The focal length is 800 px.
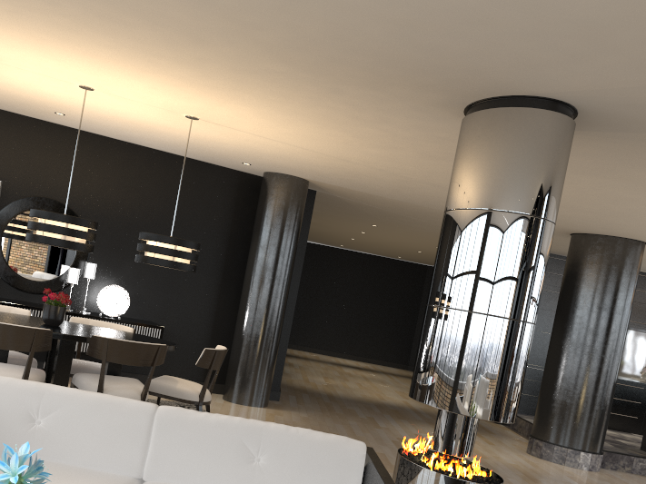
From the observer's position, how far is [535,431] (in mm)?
9516

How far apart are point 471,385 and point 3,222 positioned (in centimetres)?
608

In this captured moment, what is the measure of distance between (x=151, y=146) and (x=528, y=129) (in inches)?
224

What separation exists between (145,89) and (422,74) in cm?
264

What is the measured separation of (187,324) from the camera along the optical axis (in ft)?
31.6

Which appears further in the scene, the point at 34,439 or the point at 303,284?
the point at 303,284

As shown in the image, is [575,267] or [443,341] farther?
[575,267]

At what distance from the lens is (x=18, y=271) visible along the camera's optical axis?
881cm

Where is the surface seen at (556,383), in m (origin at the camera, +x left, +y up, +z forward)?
(-2.78, -1.68, 9.39)

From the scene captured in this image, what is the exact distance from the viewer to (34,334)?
5864 mm

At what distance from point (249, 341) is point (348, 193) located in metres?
2.25

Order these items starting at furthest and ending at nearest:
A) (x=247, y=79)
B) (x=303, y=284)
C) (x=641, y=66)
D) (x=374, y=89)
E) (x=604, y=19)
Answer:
(x=303, y=284) > (x=247, y=79) > (x=374, y=89) > (x=641, y=66) > (x=604, y=19)

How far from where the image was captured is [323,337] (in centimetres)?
2022

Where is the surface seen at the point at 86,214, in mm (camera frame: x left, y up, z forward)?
(2643, 295, 9129)

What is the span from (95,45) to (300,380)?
334 inches

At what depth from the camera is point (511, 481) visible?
24.7ft

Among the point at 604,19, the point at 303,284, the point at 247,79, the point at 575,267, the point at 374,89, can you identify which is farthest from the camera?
the point at 303,284

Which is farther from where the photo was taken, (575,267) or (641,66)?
(575,267)

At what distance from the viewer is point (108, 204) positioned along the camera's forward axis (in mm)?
9233

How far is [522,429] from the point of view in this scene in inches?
446

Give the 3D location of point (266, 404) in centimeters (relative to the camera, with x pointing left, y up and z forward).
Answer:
(67, -194, 944)

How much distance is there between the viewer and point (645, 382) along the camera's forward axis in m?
12.8

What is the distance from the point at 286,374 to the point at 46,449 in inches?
408
